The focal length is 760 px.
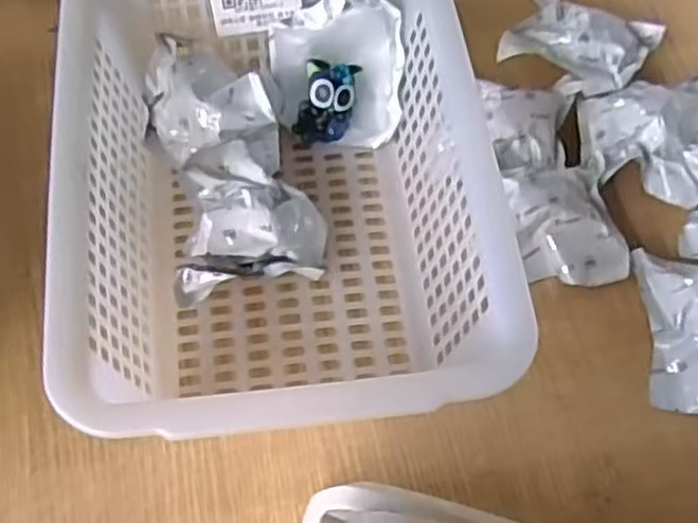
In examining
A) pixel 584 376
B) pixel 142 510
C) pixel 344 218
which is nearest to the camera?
pixel 142 510

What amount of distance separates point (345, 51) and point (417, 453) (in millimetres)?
224

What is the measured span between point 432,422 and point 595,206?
14.9 cm

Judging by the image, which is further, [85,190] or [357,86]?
[357,86]

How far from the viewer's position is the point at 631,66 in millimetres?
463

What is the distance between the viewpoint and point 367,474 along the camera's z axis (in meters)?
0.360

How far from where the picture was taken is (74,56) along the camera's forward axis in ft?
1.235

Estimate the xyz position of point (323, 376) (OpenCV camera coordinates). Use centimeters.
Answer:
(-1.3, 5.8, 38.3)

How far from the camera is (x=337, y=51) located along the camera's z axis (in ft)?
1.430

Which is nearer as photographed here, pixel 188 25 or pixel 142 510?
pixel 142 510

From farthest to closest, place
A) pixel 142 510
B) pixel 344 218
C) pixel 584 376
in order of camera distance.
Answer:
pixel 344 218, pixel 584 376, pixel 142 510

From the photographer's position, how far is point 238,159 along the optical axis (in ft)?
1.290

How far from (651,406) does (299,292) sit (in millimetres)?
188

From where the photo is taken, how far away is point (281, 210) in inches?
15.41

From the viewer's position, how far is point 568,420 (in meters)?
0.378

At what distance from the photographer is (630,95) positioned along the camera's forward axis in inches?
18.02

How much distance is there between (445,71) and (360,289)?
11.8 centimetres

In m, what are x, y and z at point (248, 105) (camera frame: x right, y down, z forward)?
(-0.055, -0.085, 0.426)

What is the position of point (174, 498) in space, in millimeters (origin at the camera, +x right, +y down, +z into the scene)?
(-83, 113, 352)

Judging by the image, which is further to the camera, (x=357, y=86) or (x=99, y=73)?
(x=357, y=86)

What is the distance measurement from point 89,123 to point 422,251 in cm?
17.8

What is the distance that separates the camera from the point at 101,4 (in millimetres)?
404

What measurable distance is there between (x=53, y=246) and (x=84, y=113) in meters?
0.082
